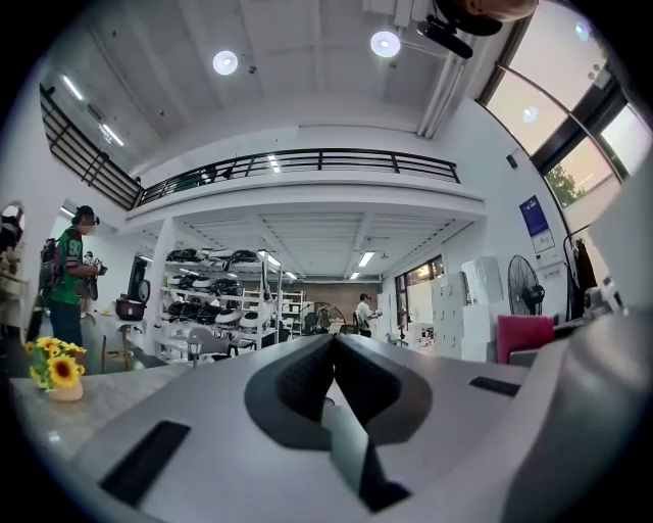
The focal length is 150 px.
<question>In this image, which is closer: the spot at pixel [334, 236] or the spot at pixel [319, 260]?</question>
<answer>The spot at pixel [334, 236].</answer>
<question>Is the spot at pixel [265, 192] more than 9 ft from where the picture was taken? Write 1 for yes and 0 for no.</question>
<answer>0</answer>
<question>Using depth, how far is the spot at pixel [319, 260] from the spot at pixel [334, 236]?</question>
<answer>4.9 ft.</answer>
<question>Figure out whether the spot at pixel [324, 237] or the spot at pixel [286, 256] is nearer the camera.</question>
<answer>The spot at pixel [324, 237].</answer>
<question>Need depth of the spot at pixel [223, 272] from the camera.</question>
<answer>5.8 ft.</answer>
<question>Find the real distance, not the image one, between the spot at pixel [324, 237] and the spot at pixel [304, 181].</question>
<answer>5.1 ft.</answer>
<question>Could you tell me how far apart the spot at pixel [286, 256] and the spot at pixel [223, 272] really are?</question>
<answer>7.6 ft.</answer>
